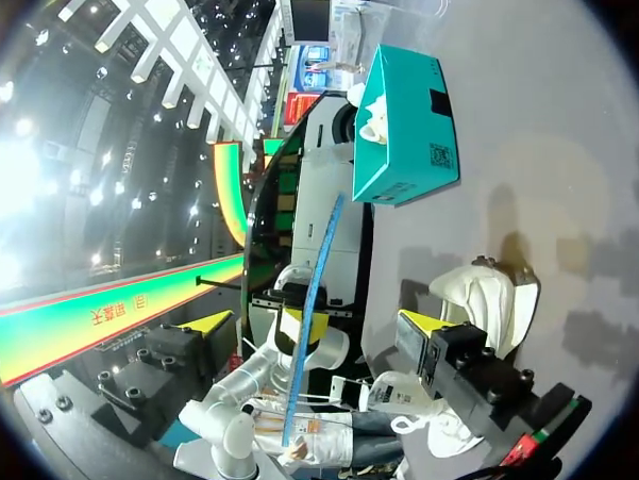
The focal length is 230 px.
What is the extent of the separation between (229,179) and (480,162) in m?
6.91

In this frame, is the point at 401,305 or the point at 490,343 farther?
the point at 401,305

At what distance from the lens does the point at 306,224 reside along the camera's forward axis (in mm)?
2611

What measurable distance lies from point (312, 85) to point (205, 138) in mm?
3960

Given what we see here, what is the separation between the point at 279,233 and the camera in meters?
2.73

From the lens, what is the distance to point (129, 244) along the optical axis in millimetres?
4083

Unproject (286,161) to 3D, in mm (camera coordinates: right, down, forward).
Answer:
(-408, -980, 2669)

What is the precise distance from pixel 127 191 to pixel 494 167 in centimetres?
622.1

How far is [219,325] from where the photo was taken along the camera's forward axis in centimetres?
8.6

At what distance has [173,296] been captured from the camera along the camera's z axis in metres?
5.18

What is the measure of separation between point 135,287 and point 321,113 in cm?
545.4

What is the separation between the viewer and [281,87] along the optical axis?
22.083 ft

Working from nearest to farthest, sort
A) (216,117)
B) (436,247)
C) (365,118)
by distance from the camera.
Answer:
(436,247), (365,118), (216,117)

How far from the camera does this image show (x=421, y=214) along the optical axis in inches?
19.74

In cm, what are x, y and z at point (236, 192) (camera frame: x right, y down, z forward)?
(-247.5, -142.6, 631.4)

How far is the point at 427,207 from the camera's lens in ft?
1.52

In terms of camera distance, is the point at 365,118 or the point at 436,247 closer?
the point at 436,247

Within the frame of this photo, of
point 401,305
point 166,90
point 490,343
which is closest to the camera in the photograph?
point 490,343

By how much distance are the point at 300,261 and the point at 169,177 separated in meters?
5.17

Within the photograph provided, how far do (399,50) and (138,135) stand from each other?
246.85 inches

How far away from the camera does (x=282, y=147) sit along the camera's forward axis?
103.20 inches

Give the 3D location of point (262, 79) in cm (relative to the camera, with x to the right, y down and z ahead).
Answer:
(-212.2, -601.2, 669.5)

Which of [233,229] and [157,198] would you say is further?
[233,229]
